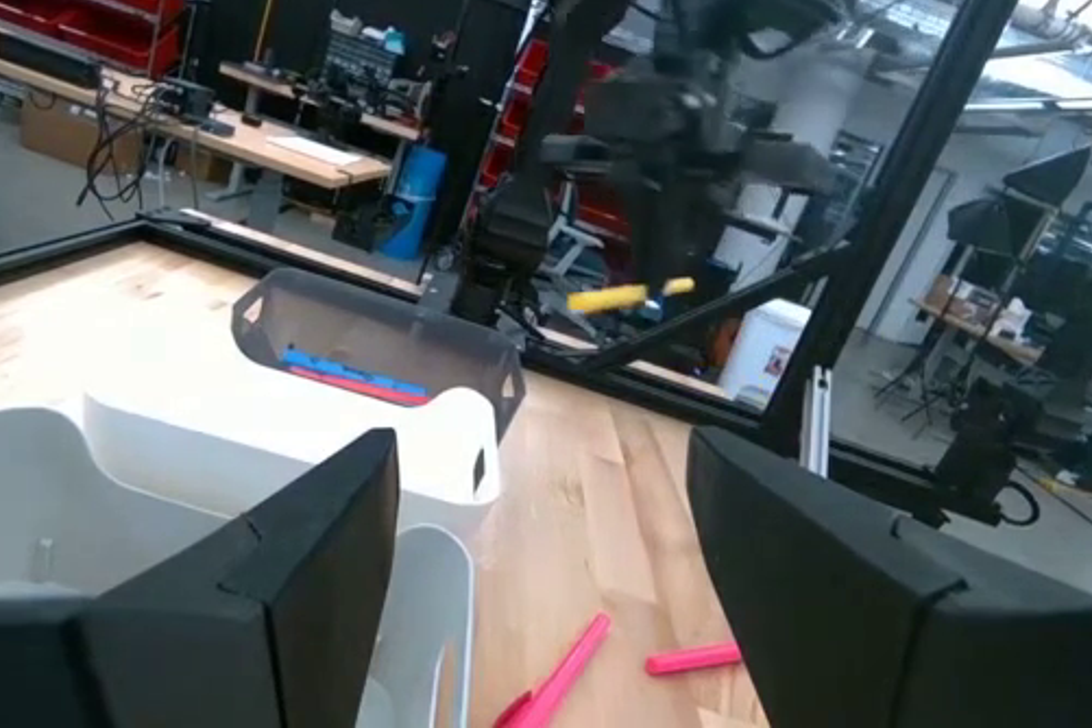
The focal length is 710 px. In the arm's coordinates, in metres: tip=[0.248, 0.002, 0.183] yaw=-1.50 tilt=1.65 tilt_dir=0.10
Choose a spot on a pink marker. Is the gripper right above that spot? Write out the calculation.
Pink marker: at (665, 661)
Where the gripper would land: below the picture
Gap right in the picture ≈ 0.156 m
Gap up in the picture ≈ 0.222 m
Picture right, in the arm's axes = (cos(yaw), sin(yaw)) = (cos(-1.50), sin(-1.50)) = (0.071, -0.997)
Picture up, in the arm's axes = (-sin(yaw), cos(yaw)) = (0.997, 0.071)
Move = gap right × picture right + gap up × picture up = 0.156 × (0.071, -0.997) + 0.222 × (0.997, 0.071) = (0.232, -0.140) m
New position = tip + move = (0.248, 0.002) + (0.232, -0.140) = (0.480, -0.138) m
Length of the move = √(0.232² + (-0.140)²) = 0.271 m
Lined up (within 0.02 m)? 0.271 ≥ 0.02, so no
